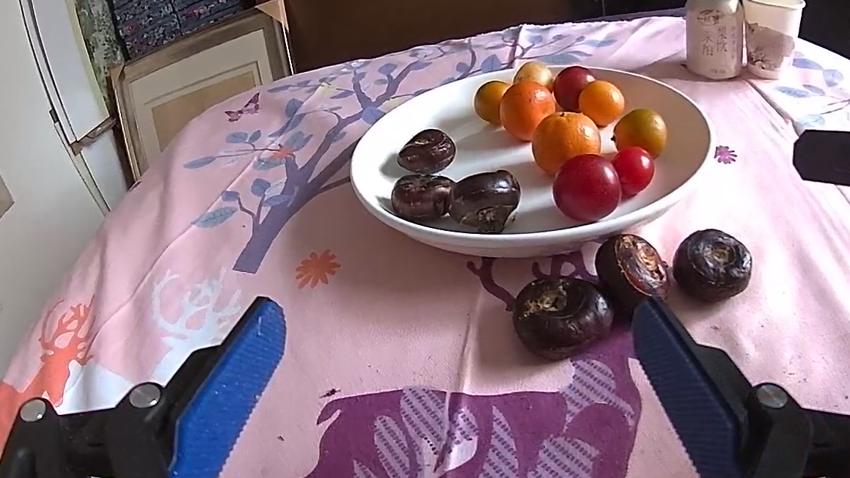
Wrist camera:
**Compared with 80 mm, is the dark brown wrinkled fruit near (559, 317) narrower? Return JSON.**
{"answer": true}

**Say whether the white plate near (482, 155) appears up or down from the dark brown wrinkled fruit near (559, 317) in the image. Return JSON.**
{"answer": "up"}

**To get to the dark brown wrinkled fruit near (559, 317), what vertical direction in the photo does the orange near (568, 135) need to move in? Return JSON.**
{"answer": "down"}

**If the white plate near (482, 155) is the reference, is the dark brown wrinkled fruit near (559, 317) closer to the camera or farther away? Return JSON.**
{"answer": "closer"}

**Seen from the camera, does the orange near (568, 135) appear farther or closer than the dark brown wrinkled fruit near (559, 317)? Return JSON.**
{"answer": "farther"}

